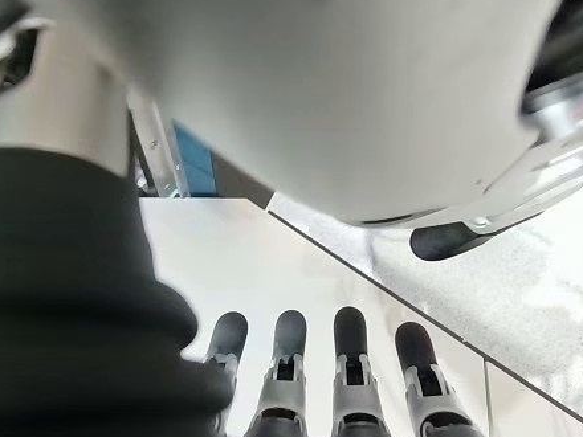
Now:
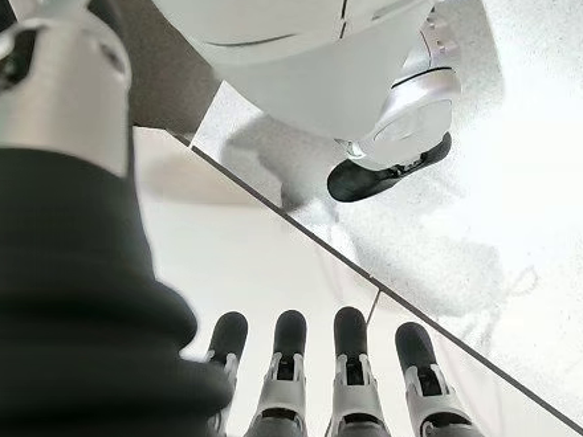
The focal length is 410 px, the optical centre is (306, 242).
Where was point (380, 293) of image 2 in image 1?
[487, 364]
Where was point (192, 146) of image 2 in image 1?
[268, 210]
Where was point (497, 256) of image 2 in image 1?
out of view
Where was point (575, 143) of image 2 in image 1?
out of view
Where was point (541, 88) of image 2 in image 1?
out of view
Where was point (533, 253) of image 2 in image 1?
out of view
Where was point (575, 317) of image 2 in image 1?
out of view
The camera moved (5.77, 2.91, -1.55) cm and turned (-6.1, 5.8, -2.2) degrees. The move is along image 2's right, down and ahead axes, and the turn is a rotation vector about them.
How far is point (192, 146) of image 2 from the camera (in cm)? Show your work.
Same point in image 1: (268, 210)
Lens distortion: small
With the camera's turn undone = (268, 210) rotated by (6.1, -5.8, 2.2) degrees = (227, 162)
Shift in x = 227 - 192 = 35 px
Pixels from centre = 227 - 306 = -79 px
Depth = (focal length × move right - pixels from centre × move ahead) / shift = (410 × 5.77 - (-79) × (-1.55)) / 35 = (2365.7 - 122.45) / 35 = 2243.25 / 35 = 64.1 cm
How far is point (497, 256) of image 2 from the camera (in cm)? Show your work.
Same point in image 1: out of view, so can't triangulate
Estimated depth ≈ 60.6 cm
